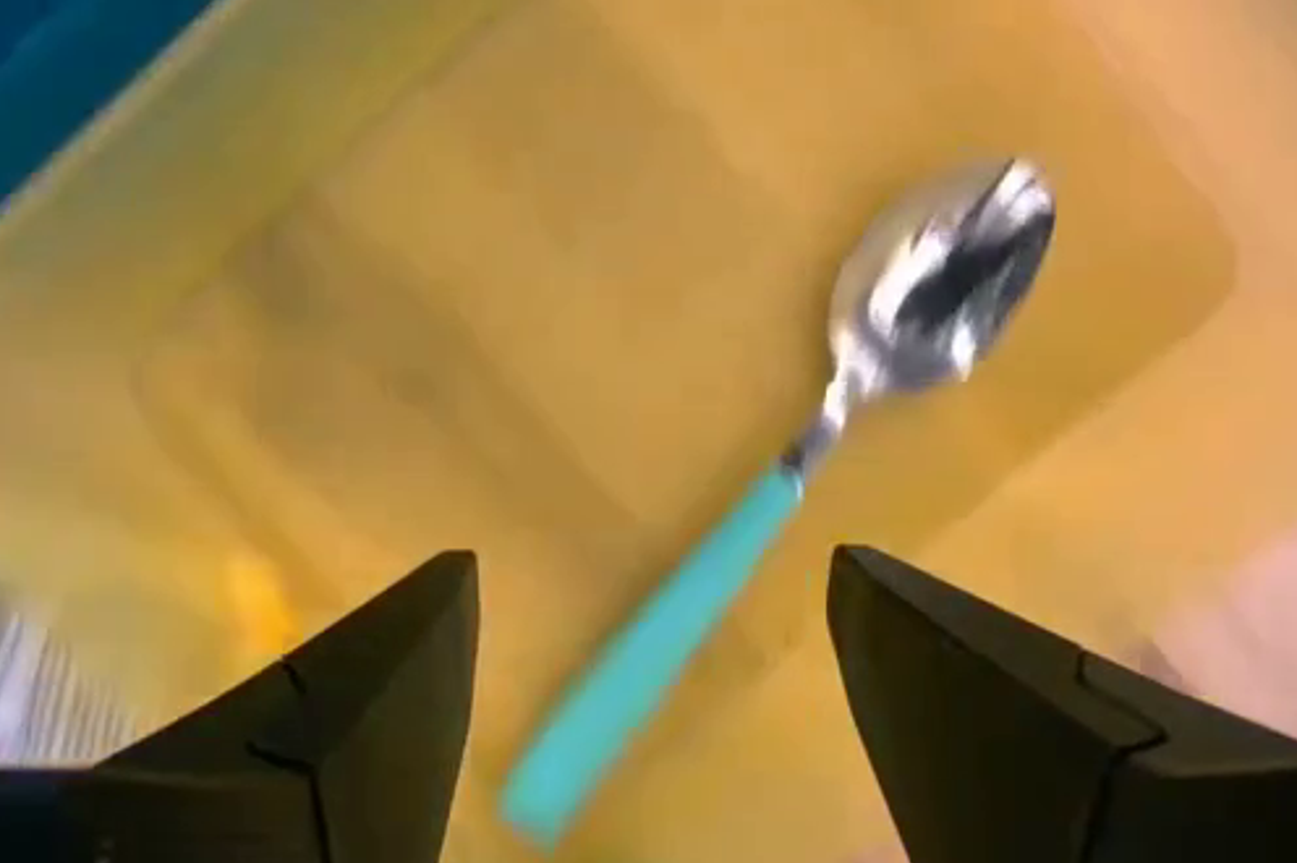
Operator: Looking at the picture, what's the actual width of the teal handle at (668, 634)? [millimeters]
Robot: approx. 18 mm
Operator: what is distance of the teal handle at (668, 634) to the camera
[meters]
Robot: approx. 0.209 m
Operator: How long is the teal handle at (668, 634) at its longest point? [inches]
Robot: approx. 4.4 in
